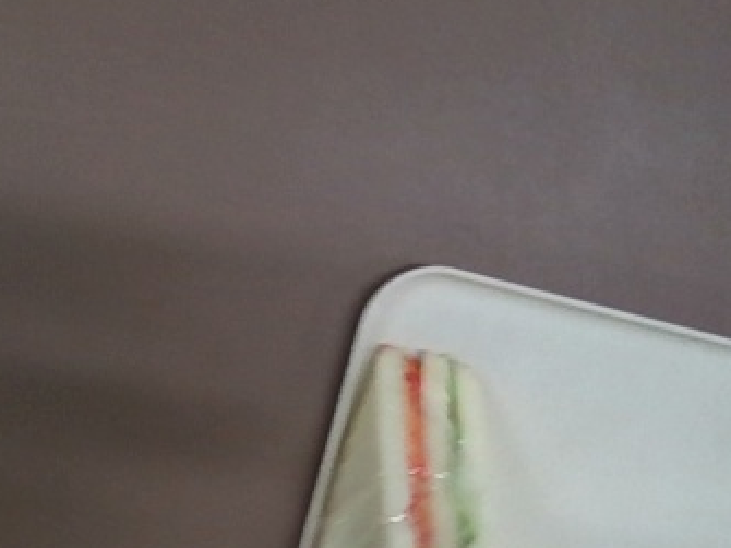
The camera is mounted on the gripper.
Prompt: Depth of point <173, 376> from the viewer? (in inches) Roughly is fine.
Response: 15 in.

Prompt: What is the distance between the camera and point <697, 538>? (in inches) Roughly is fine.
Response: Looks like 16 in.

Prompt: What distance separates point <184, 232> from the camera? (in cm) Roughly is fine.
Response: Somewhere near 38 cm.

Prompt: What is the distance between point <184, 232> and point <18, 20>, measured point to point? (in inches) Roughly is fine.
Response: 5 in

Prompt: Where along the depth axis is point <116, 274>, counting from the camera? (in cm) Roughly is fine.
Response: Its depth is about 38 cm.

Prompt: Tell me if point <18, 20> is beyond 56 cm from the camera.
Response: no

